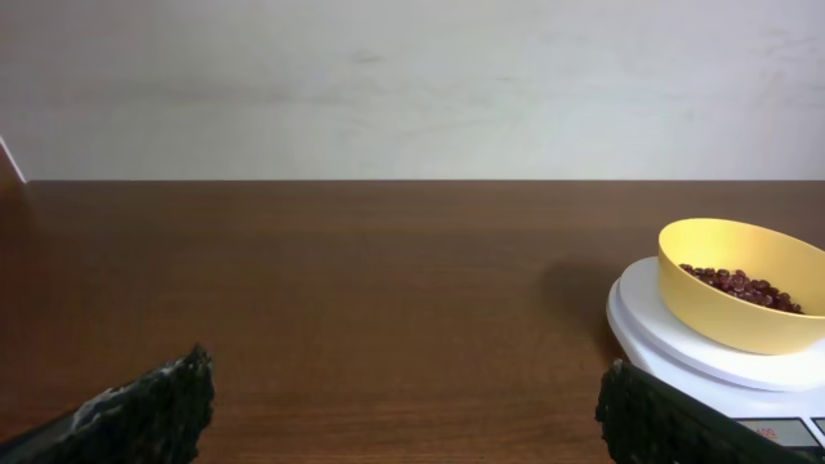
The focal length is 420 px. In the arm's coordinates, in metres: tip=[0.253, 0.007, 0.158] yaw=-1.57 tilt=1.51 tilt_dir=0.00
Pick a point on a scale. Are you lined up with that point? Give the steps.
Scale: pixel (763, 388)
Spot straight below the gripper: below the image
Offset right in the image ≈ 0.226 m
Offset up in the image ≈ 0.118 m
Image right, in the arm's axes = (cos(yaw), sin(yaw)) = (cos(-1.57), sin(-1.57)) = (0.001, -1.000)
Image up, in the arm's axes = (-sin(yaw), cos(yaw)) = (1.000, 0.001)
Move = offset right × image right + offset up × image up = 0.226 × (0.001, -1.000) + 0.118 × (1.000, 0.001) = (0.118, -0.226) m
Goal = tip + move = (0.253, 0.007) + (0.118, -0.226) = (0.371, -0.219) m
Length of the move = √(0.118² + (-0.226)²) = 0.255 m
Lined up (within 0.02 m)? 0.255 ≥ 0.02, so no
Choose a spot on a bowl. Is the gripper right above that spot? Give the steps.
Bowl: pixel (731, 245)
Spot straight below the gripper: below the image
Offset right in the image ≈ 0.261 m
Offset up in the image ≈ 0.225 m
Image right, in the arm's axes = (cos(yaw), sin(yaw)) = (cos(-1.57), sin(-1.57)) = (0.001, -1.000)
Image up, in the arm's axes = (-sin(yaw), cos(yaw)) = (1.000, 0.001)
Move = offset right × image right + offset up × image up = 0.261 × (0.001, -1.000) + 0.225 × (1.000, 0.001) = (0.225, -0.261) m
Goal = tip + move = (0.253, 0.007) + (0.225, -0.261) = (0.478, -0.254) m
Length of the move = √(0.225² + (-0.261)²) = 0.345 m
Lined up (within 0.02 m)? 0.345 ≥ 0.02, so no
